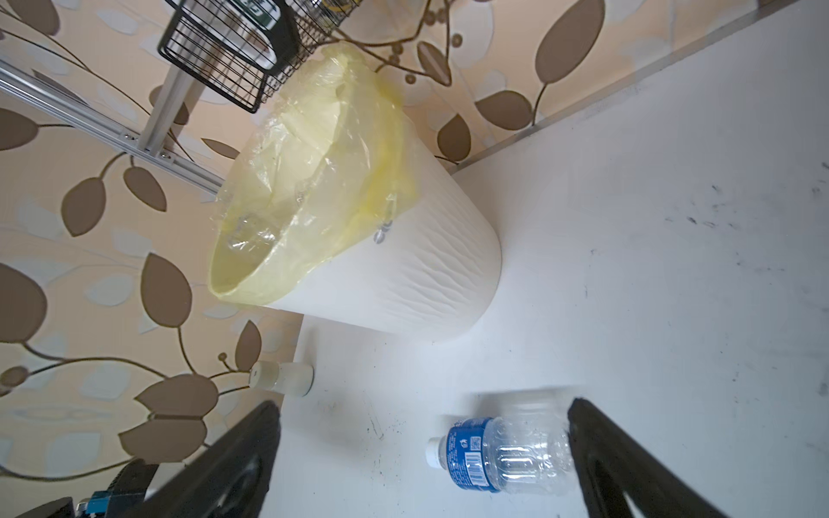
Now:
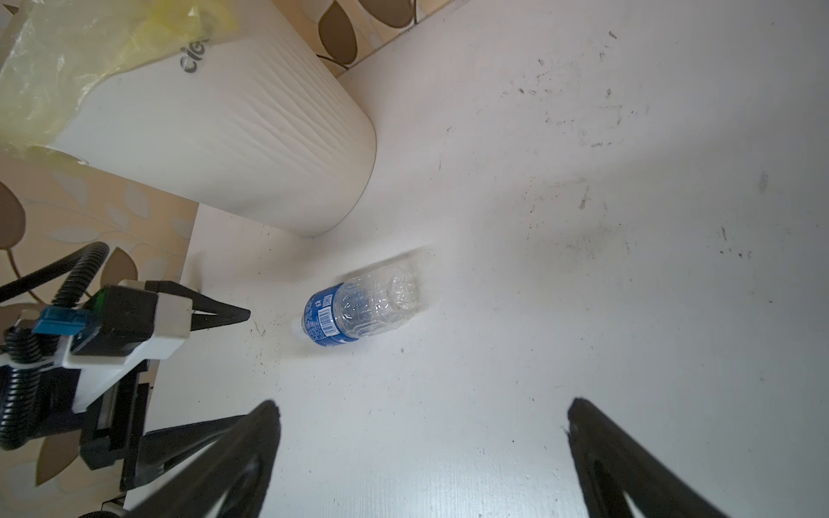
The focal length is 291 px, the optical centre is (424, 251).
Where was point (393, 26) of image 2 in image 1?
[510, 129]
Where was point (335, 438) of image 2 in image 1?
out of view
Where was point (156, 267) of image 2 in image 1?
[275, 336]
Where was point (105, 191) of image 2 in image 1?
hidden
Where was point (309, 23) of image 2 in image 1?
[430, 132]
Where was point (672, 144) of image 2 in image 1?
out of view
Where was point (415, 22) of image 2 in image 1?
[533, 125]
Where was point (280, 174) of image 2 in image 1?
[426, 304]
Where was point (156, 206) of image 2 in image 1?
hidden
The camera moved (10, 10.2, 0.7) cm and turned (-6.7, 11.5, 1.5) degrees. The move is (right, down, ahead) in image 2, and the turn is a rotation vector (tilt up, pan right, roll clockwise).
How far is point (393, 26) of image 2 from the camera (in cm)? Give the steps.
Same point in image 1: (510, 129)
Lens distortion: small, but non-square pixels can throw off triangulation
Estimated depth ≈ 51.3 cm
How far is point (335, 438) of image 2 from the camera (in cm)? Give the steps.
Same point in image 1: out of view, so can't triangulate
Estimated depth ≈ 33.9 cm
